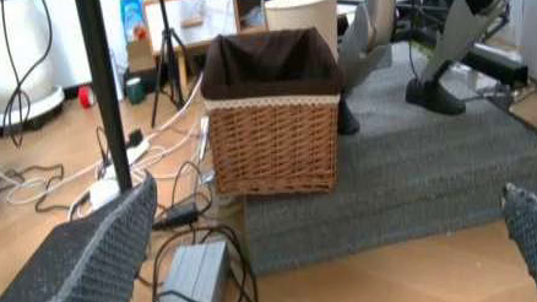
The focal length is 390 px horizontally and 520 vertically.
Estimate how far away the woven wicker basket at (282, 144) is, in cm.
92.0
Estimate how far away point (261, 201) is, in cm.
97.7
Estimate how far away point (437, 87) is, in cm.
122.7
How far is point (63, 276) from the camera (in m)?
0.076
